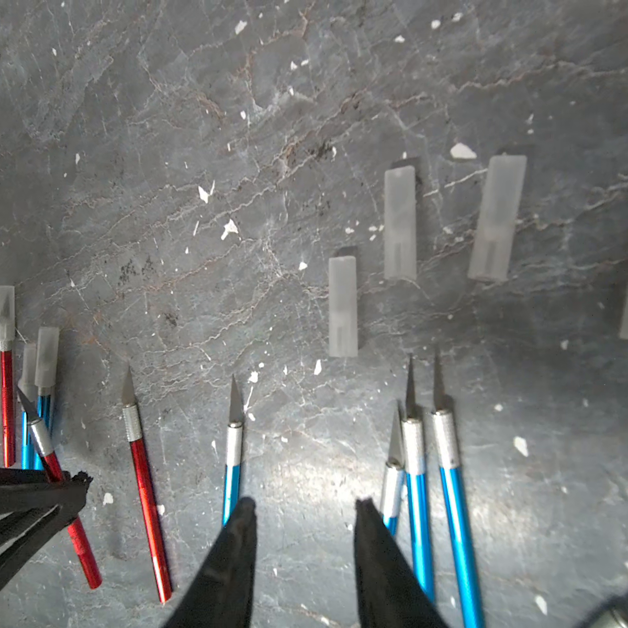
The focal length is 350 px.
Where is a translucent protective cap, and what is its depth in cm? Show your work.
Pixel: (50, 332)
Edges: (44, 387), (49, 327)
Size in pixels = √((49 - 44)² + (387 - 327)²) = 60 px
Physical size ≈ 4.0 cm
Distance = focal length · physical size / size in pixels = 350 · 4.0 / 60 = 23.3 cm
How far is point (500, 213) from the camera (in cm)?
12.3
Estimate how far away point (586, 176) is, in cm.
11.8
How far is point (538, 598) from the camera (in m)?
0.13
